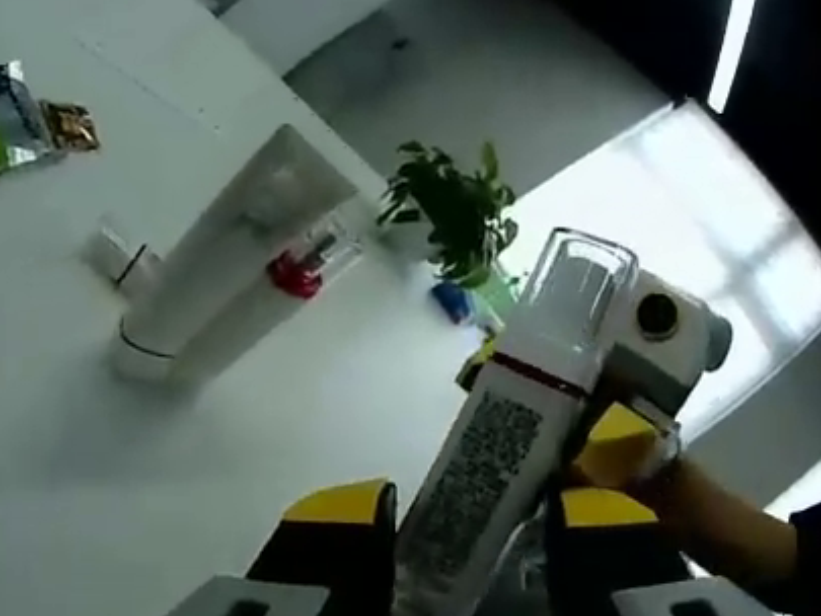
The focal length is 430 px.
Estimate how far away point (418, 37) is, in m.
3.115
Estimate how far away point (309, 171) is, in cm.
17.9
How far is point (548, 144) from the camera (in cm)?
267.9
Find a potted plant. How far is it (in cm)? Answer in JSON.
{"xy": [457, 209], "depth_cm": 100.6}
